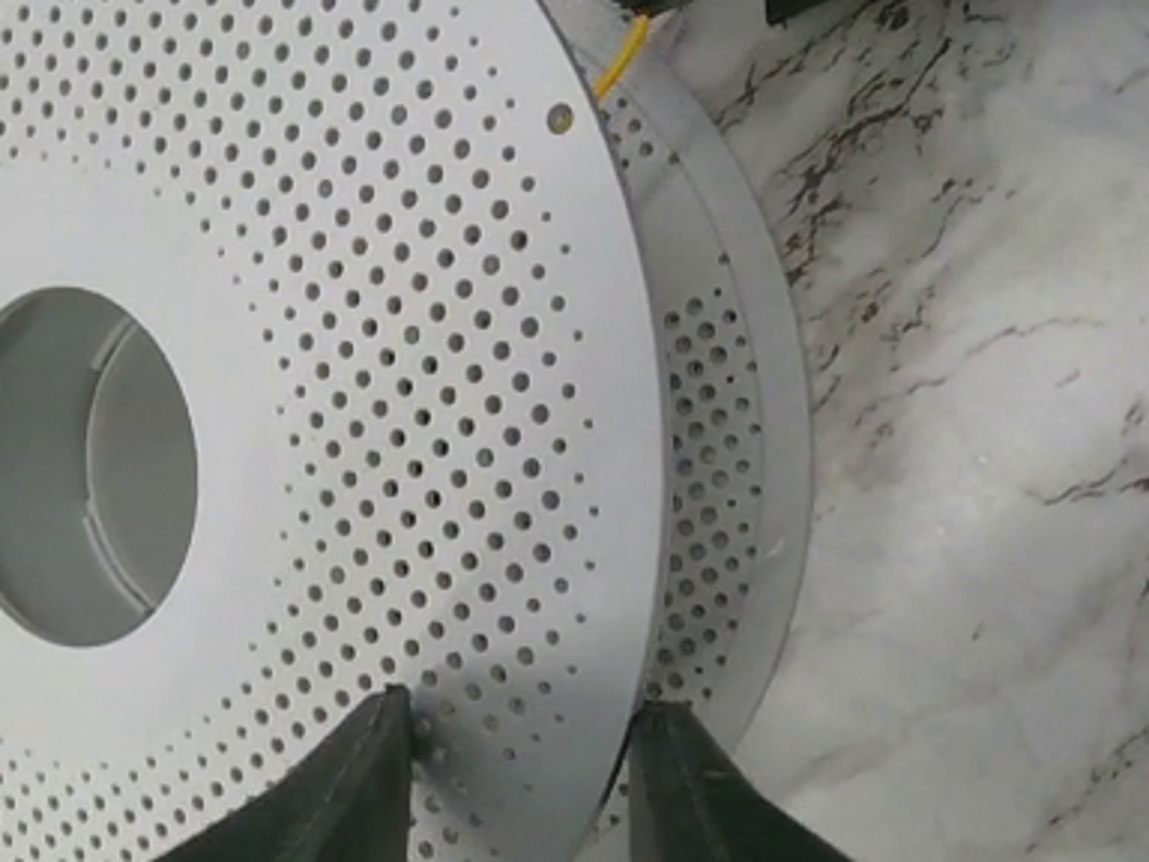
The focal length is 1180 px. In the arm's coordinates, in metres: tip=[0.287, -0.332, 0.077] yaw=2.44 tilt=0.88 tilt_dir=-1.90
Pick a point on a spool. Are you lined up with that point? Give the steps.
Spool: at (306, 181)
Where the gripper would land if it went straight down: (532, 730)
Offset right in the picture ≈ -0.030 m
Offset up in the picture ≈ 0.071 m
Picture right, in the arm's axes = (cos(yaw), sin(yaw)) = (cos(2.44), sin(2.44)) = (-0.764, 0.645)
Picture up, in the arm's axes = (-sin(yaw), cos(yaw)) = (-0.645, -0.764)
Move = offset right × picture right + offset up × picture up = -0.030 × (-0.764, 0.645) + 0.071 × (-0.645, -0.764) = (-0.023, -0.074) m
Goal = tip + move = (0.287, -0.332) + (-0.023, -0.074) = (0.264, -0.406) m
Distance to move = √((-0.023)² + (-0.074)²) = 0.077 m
Lined up (within 0.02 m)? 0.077 ≥ 0.02, so no
